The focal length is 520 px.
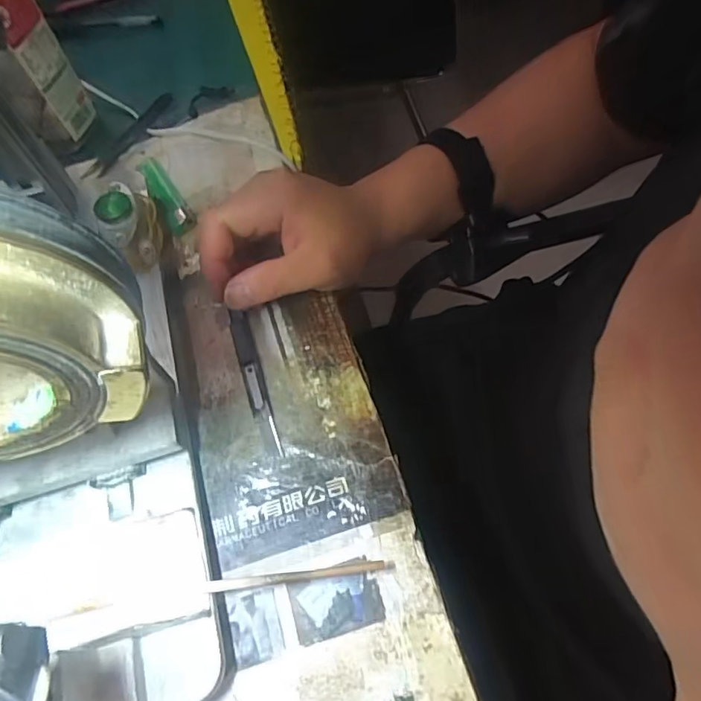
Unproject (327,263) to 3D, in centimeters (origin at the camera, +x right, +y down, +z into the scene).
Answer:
(-1.3, -5.1, 30.5)

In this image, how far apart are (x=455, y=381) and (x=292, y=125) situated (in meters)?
0.311

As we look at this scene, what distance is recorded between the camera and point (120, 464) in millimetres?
273

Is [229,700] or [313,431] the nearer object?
[229,700]

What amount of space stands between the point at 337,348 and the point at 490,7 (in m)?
1.116

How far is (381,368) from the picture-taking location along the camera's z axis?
590mm

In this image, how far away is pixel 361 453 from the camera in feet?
0.983

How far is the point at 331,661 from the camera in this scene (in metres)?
0.255

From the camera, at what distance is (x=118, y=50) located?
50.1cm

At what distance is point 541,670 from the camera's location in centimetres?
44.0

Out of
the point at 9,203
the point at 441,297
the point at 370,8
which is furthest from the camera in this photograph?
the point at 370,8

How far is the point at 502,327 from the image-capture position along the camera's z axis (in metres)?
0.560

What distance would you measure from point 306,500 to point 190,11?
0.479 meters

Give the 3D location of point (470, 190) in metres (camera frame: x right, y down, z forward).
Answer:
(0.084, -0.113, 0.367)

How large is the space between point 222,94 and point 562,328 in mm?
389

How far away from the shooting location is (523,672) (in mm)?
447

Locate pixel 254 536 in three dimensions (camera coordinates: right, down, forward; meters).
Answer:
(-0.052, 0.101, 0.283)

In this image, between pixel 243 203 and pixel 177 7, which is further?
pixel 177 7

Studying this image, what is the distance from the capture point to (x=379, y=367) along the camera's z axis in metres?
0.591

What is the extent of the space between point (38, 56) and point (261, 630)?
41.0 cm

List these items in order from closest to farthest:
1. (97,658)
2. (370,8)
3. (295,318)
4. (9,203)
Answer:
(9,203)
(97,658)
(295,318)
(370,8)

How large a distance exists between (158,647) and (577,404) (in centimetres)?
43.7

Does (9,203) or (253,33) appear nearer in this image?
(9,203)
